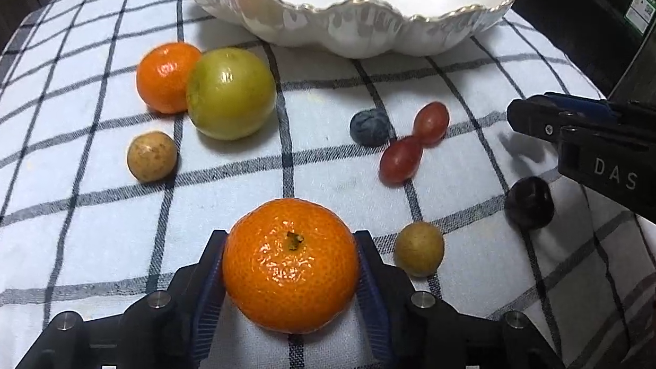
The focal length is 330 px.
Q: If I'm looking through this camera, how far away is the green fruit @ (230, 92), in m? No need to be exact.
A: 0.15 metres
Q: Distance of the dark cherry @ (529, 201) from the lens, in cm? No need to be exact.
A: 13 centimetres
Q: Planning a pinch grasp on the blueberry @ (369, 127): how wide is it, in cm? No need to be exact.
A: 2 centimetres
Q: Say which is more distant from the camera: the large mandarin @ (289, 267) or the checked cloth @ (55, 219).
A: The checked cloth
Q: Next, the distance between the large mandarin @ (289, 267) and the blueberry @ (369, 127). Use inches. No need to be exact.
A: 4 inches
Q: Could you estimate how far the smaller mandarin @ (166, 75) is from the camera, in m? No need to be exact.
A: 0.17 metres
